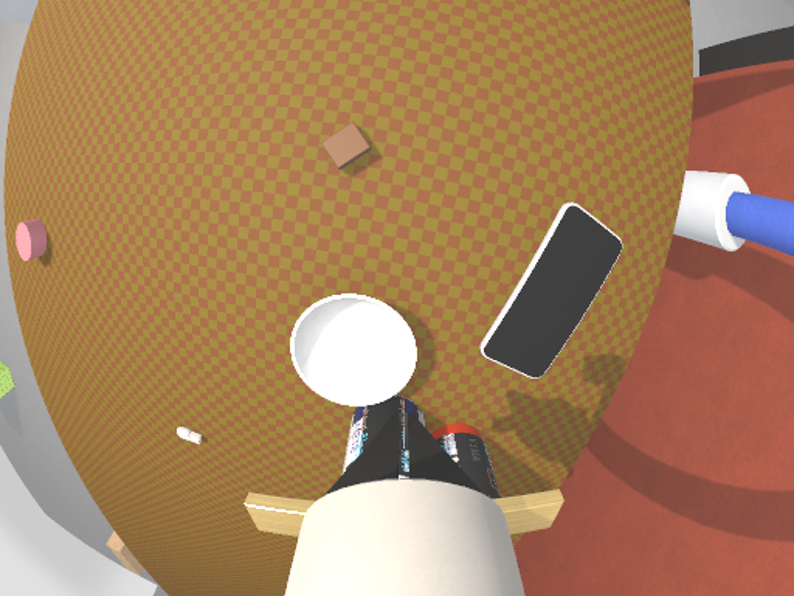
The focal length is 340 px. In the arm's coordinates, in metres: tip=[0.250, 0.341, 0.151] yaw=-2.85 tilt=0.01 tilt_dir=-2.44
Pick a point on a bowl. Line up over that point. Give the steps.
Bowl: pixel (352, 349)
Spot straight below the gripper: (400, 301)
Offset right in the image ~ -0.044 m
Offset up in the image ~ -0.044 m
Image right, in the arm's axes = (cos(yaw), sin(yaw)) = (cos(-2.85), sin(-2.85)) = (-0.958, -0.287)
Image up, in the arm's axes = (-sin(yaw), cos(yaw)) = (0.287, -0.958)
Move = offset right * image right + offset up * image up = -0.044 * (-0.958, -0.287) + (-0.044) * (0.287, -0.958) = (0.030, 0.055) m
New position = tip + move = (0.250, 0.341) + (0.030, 0.055) = (0.280, 0.396) m
Length of the move = sqrt(0.030**2 + 0.055**2) = 0.063 m
Lined up to begin with (within 0.02 m)? 0.063 >= 0.02, so no
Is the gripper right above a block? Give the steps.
Block: pixel (346, 145)
Spot straight below the gripper: (400, 301)
Offset right in the image ~ -0.038 m
Offset up in the image ~ 0.130 m
Image right, in the arm's axes = (cos(yaw), sin(yaw)) = (cos(-2.85), sin(-2.85)) = (-0.958, -0.287)
Image up, in the arm's axes = (-sin(yaw), cos(yaw)) = (0.287, -0.958)
Move = offset right * image right + offset up * image up = -0.038 * (-0.958, -0.287) + 0.130 * (0.287, -0.958) = (0.074, -0.114) m
New position = tip + move = (0.250, 0.341) + (0.074, -0.114) = (0.324, 0.227) m
Length of the move = sqrt(0.074**2 + (-0.114)**2) = 0.136 m
Lined up (within 0.02 m)? 0.136 >= 0.02, so no
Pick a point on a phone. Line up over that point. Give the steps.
Phone: pixel (552, 292)
Spot straight below the gripper: (400, 301)
Offset right in the image ~ 0.135 m
Offset up in the image ~ 0.008 m
Image right, in the arm's axes = (cos(yaw), sin(yaw)) = (cos(-2.85), sin(-2.85)) = (-0.958, -0.287)
Image up, in the arm's axes = (-sin(yaw), cos(yaw)) = (0.287, -0.958)
Move = offset right * image right + offset up * image up = 0.135 * (-0.958, -0.287) + 0.008 * (0.287, -0.958) = (-0.127, -0.046) m
New position = tip + move = (0.250, 0.341) + (-0.127, -0.046) = (0.123, 0.295) m
Length of the move = sqrt((-0.127)**2 + (-0.046)**2) = 0.135 m
Lined up to begin with (within 0.02 m)? 0.135 >= 0.02, so no
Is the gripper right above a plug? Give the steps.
Plug: pixel (188, 435)
Spot straight below the gripper: (400, 301)
Offset right in the image ~ -0.263 m
Offset up in the image ~ -0.167 m
Image right, in the arm's axes = (cos(yaw), sin(yaw)) = (cos(-2.85), sin(-2.85)) = (-0.958, -0.287)
Image up, in the arm's axes = (-sin(yaw), cos(yaw)) = (0.287, -0.958)
Move = offset right * image right + offset up * image up = -0.263 * (-0.958, -0.287) + (-0.167) * (0.287, -0.958) = (0.204, 0.235) m
New position = tip + move = (0.250, 0.341) + (0.204, 0.235) = (0.454, 0.576) m
Length of the move = sqrt(0.204**2 + 0.235**2) = 0.311 m
Lined up (within 0.02 m)? 0.311 >= 0.02, so no
